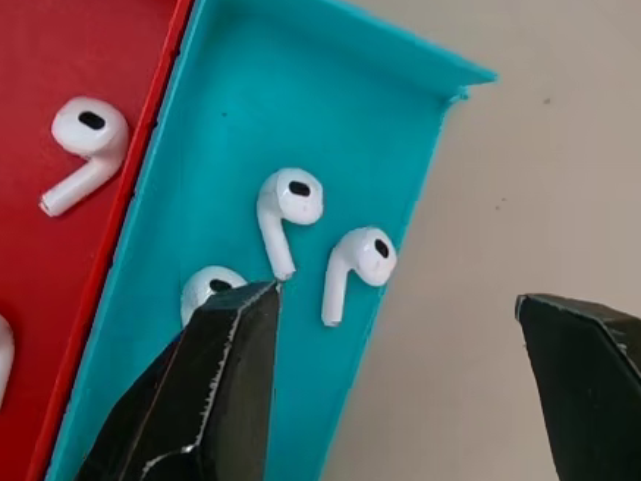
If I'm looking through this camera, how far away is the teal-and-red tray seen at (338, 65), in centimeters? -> 16.5cm
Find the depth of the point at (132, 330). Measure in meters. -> 0.160m
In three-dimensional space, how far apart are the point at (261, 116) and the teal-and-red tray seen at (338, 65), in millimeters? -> 26mm
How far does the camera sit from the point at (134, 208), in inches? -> 5.3in
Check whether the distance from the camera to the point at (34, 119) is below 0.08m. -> no
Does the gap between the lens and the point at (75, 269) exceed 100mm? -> yes
